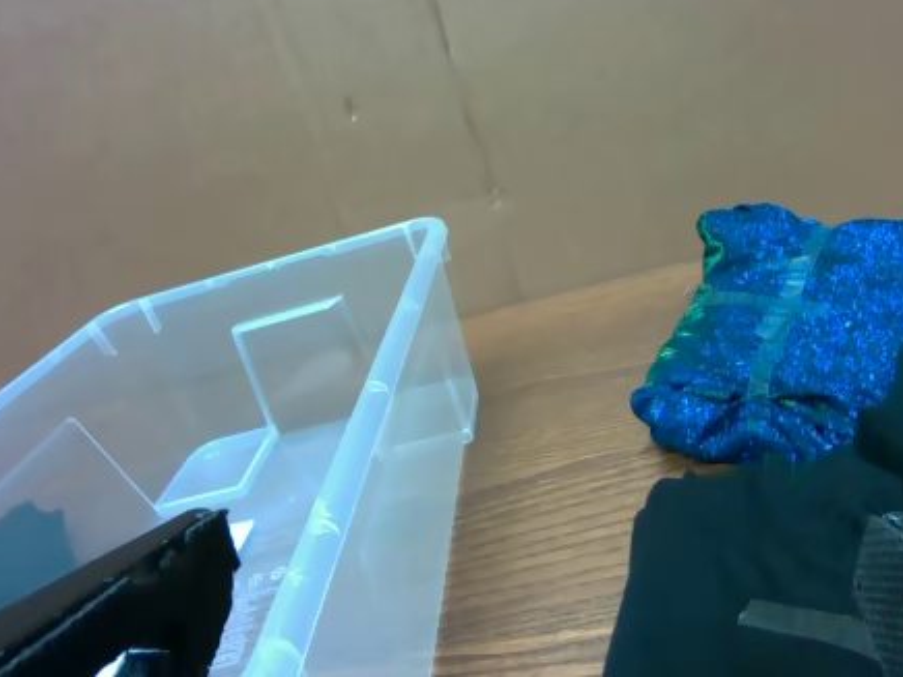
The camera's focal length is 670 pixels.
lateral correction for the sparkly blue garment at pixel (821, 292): Right
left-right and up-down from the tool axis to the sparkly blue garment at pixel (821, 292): Right: 16.6 centimeters, down: 9.3 centimeters
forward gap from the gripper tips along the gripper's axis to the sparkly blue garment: 30.2 centimeters
